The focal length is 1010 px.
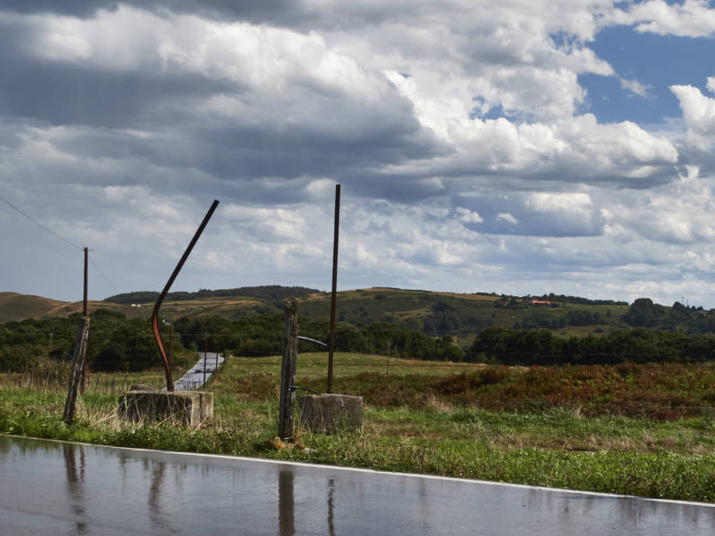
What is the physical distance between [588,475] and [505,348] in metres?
40.6

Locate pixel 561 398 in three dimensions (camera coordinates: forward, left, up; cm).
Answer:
(2784, -571, -368)

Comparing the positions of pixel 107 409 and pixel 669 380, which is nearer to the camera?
pixel 107 409

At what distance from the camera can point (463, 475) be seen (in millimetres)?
12949

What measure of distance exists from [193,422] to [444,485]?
7769mm

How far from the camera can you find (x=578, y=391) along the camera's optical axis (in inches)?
1134

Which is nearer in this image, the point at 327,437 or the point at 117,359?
the point at 327,437

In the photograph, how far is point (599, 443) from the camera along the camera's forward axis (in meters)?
18.3

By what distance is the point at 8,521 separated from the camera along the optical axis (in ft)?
32.0

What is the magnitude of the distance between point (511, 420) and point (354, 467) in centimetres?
1081

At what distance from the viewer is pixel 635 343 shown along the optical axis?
4425 cm

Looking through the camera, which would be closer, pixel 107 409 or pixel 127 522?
pixel 127 522

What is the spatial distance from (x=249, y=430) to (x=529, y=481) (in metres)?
7.53

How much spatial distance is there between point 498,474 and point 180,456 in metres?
5.04

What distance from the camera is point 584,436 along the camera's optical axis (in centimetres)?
1997

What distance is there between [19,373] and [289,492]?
36332mm

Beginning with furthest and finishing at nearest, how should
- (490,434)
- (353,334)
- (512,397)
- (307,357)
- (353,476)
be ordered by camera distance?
(353,334) > (307,357) > (512,397) > (490,434) > (353,476)

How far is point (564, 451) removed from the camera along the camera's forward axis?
53.6 feet

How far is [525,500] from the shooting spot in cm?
1097

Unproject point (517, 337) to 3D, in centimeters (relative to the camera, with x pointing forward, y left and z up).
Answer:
(5625, -906, -394)

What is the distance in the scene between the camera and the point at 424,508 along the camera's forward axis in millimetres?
10434

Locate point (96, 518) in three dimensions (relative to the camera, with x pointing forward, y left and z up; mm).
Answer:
(9885, 2471, -2411)

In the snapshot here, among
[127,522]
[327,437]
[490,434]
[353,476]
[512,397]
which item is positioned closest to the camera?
[127,522]
